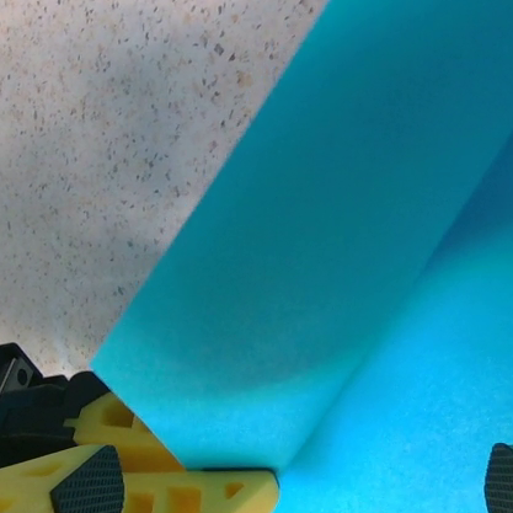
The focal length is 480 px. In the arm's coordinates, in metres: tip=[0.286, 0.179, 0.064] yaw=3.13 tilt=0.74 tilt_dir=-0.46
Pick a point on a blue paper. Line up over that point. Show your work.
Blue paper: at (409, 85)
Spot straight below the gripper: (422, 392)
Gap right in the image ≈ 0.007 m (measured parallel to the ground, though from here the point appears left of the landing spot)
Gap up in the image ≈ 0.073 m
Image right, in the arm's axes = (cos(yaw), sin(yaw)) = (cos(3.13), sin(3.13)) = (-1.000, 0.012)
Image up, in the arm's axes = (-sin(yaw), cos(yaw)) = (-0.012, -1.000)
Move = gap right × image right + gap up × image up = 0.007 × (-1.000, 0.012) + 0.073 × (-0.012, -1.000) = (-0.008, -0.073) m
New position = tip + move = (0.286, 0.179) + (-0.008, -0.073) = (0.278, 0.106) m
Distance to move = √((-0.008)² + (-0.073)²) = 0.073 m
Lined up already (within 0.02 m)? 0.073 ≥ 0.02, so no
